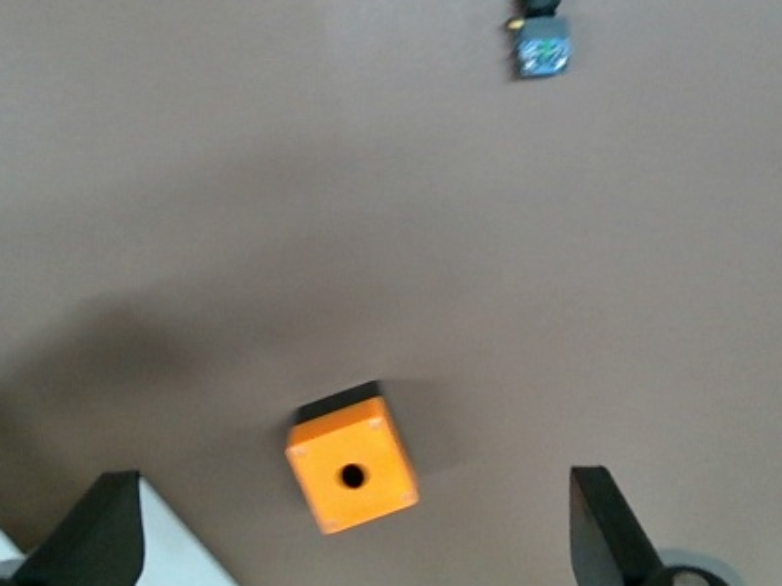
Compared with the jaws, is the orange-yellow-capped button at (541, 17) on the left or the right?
Confirmed: right.
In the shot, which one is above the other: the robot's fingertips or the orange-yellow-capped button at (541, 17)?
The orange-yellow-capped button at (541, 17) appears above the robot's fingertips in the shot.
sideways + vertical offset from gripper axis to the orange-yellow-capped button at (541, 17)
It's 11.0 centimetres right and 15.8 centimetres up.
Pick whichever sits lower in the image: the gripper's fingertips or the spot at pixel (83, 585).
In the image, the spot at pixel (83, 585) appears lower than the gripper's fingertips.
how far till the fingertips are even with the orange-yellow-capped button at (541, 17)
Looks like 36.2 centimetres.
